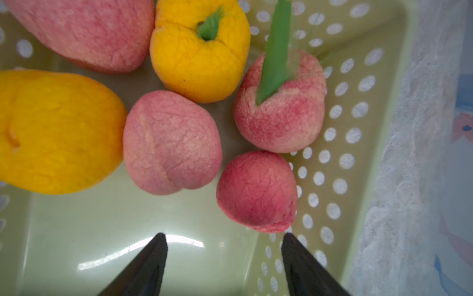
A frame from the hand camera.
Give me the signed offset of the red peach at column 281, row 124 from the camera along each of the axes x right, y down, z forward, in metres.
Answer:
0.033, -0.013, 0.099
